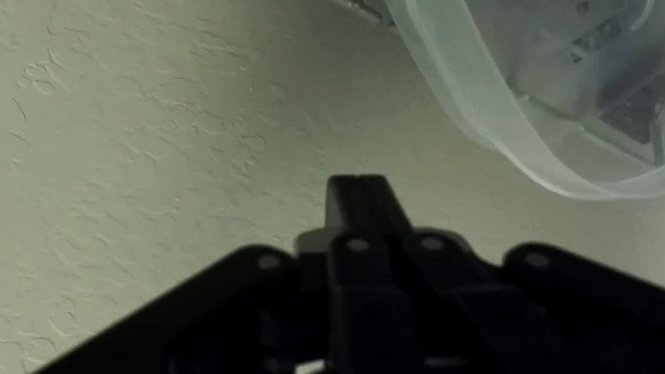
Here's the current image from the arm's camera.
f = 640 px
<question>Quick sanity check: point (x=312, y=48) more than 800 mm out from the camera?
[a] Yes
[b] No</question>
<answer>b</answer>
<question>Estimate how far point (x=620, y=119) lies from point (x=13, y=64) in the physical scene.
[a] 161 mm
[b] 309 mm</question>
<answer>b</answer>
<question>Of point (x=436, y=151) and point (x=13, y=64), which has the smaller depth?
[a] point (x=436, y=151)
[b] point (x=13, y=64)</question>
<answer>b</answer>
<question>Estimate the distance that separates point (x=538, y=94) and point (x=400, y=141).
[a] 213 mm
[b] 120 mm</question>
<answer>b</answer>
